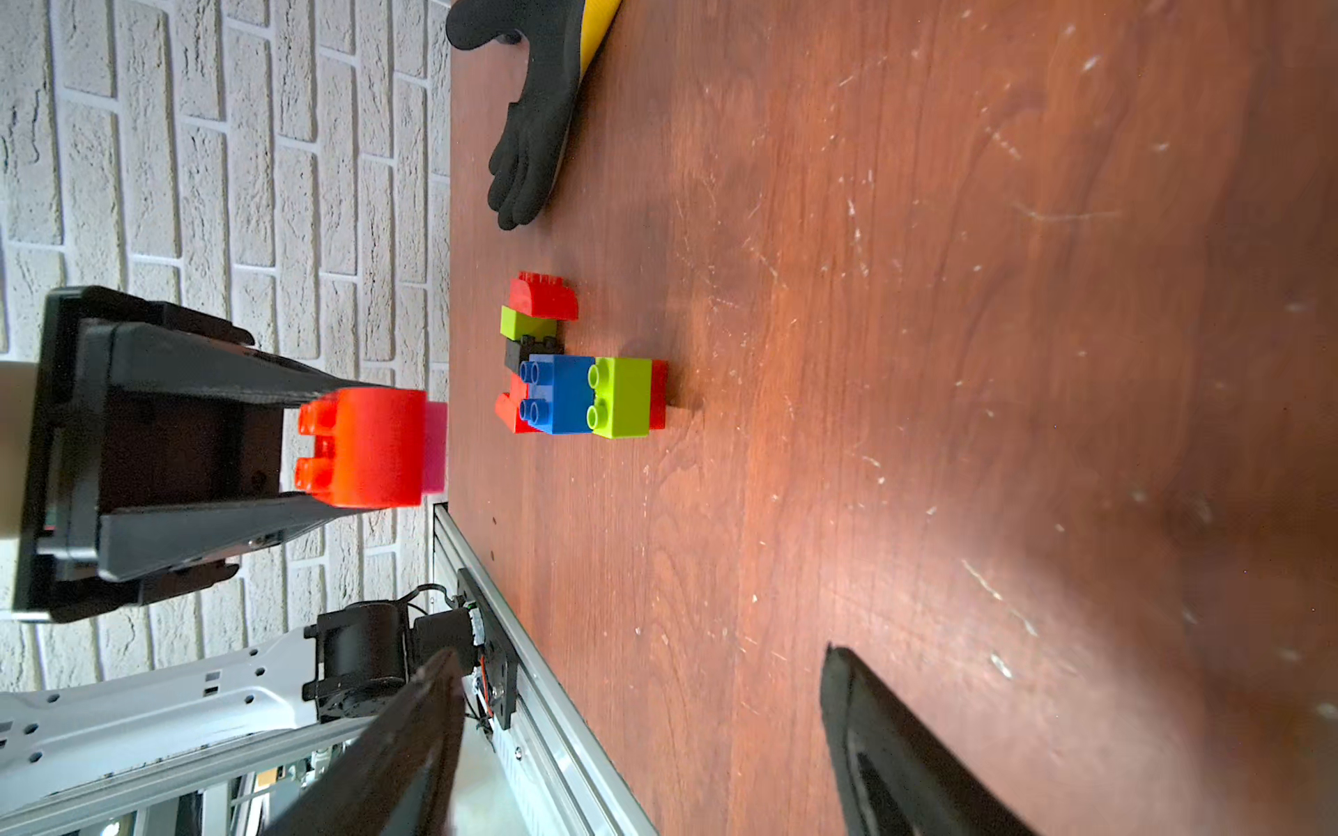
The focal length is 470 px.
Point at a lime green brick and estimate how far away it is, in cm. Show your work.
Pixel: (620, 375)
Edges: (594, 397), (650, 399)
Span in pixels = √((650 − 594)² + (399 − 397)²) = 56 px
Real span ≈ 2.3 cm
Distance = focal length × real span / span in pixels = 470 × 2.3 / 56 = 19.3 cm
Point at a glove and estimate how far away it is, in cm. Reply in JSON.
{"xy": [564, 27], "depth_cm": 27.4}
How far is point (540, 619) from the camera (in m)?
0.369
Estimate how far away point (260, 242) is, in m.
0.604
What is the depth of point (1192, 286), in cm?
8.7
